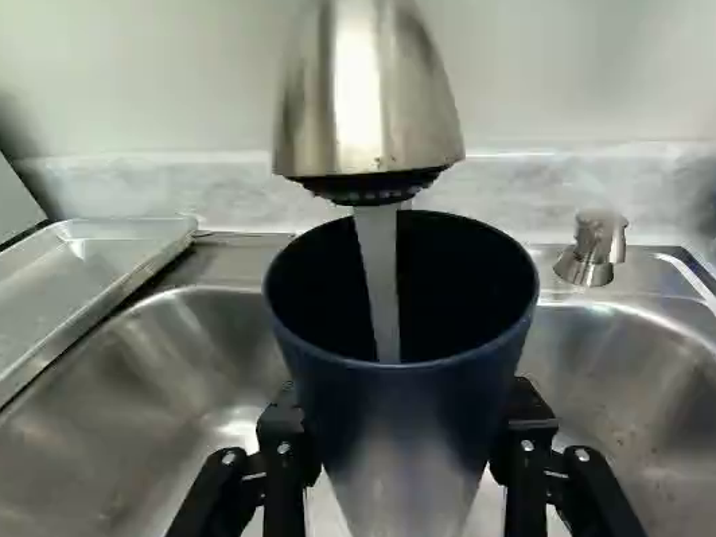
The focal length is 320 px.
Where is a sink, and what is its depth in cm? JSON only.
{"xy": [162, 368], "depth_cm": 34.0}
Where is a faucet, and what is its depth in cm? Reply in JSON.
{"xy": [364, 93], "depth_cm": 7.5}
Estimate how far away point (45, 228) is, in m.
0.411
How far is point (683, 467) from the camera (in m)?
0.255
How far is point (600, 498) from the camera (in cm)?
10.2
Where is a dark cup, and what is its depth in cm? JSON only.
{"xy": [397, 423], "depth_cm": 7.7}
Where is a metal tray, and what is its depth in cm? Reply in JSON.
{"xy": [81, 275], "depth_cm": 36.8}
